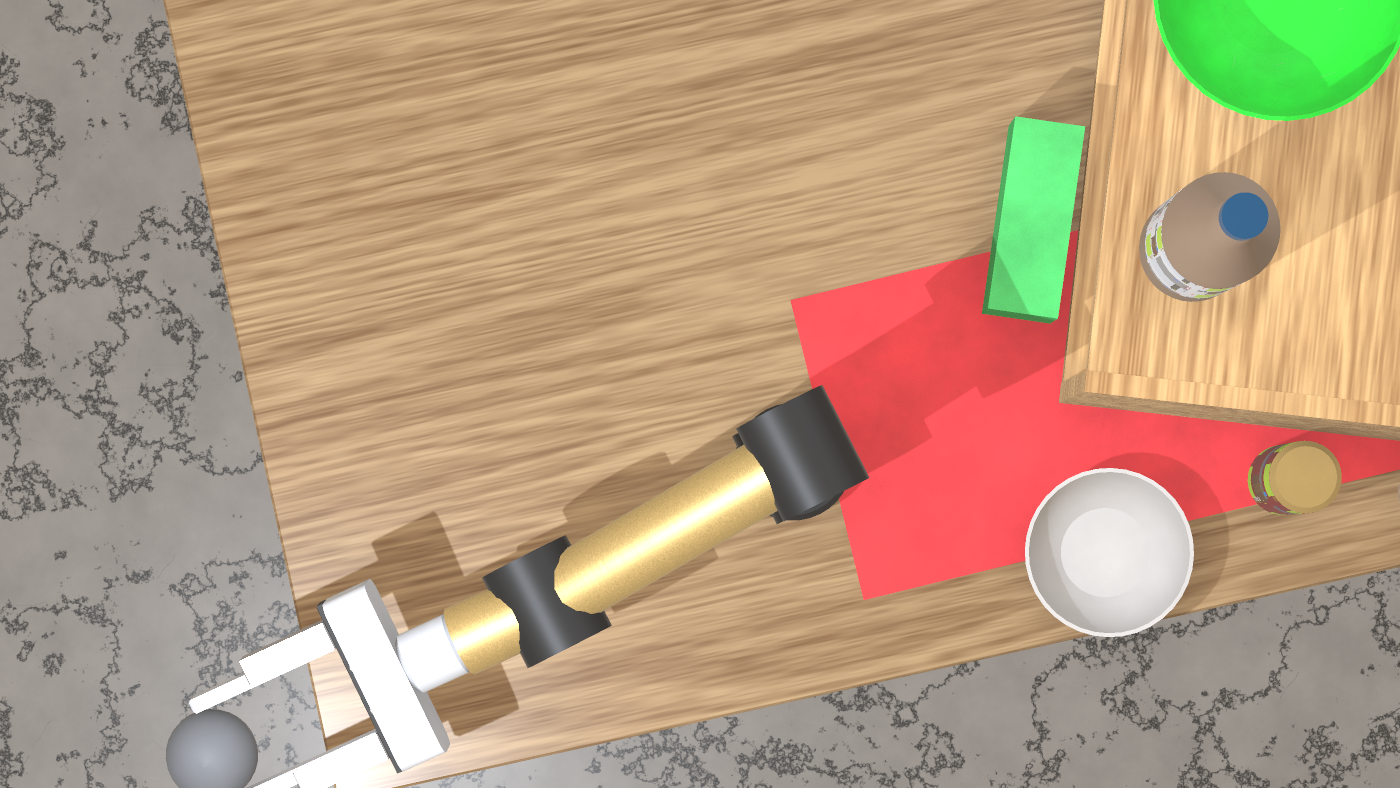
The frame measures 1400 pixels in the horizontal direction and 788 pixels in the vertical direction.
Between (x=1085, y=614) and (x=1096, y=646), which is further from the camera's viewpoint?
(x=1096, y=646)

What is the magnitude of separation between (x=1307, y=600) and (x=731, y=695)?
1.076 meters

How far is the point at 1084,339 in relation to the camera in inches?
130.29

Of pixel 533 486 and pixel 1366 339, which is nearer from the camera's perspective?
pixel 1366 339

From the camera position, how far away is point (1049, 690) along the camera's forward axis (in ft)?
13.873

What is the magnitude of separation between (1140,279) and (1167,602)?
30.3cm

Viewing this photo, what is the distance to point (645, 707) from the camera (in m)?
3.316

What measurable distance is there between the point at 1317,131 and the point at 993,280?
0.285m

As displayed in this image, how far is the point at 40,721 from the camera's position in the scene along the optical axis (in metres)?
4.228

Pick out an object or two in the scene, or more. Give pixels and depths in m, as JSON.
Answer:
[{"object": "block", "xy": [1033, 220], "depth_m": 3.257}, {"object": "can", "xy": [1294, 478], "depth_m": 3.187}]

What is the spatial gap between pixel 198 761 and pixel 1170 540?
75.0cm

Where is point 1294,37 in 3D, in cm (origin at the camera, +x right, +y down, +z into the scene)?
(42.3, -25.3, 310.5)

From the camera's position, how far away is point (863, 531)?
331.9 cm

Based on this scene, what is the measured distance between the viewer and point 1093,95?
3326mm

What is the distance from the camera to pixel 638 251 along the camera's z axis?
10.922 ft

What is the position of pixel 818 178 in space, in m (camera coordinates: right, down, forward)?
(0.090, -0.164, 3.331)

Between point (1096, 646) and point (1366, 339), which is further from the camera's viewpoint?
point (1096, 646)

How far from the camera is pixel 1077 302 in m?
3.310
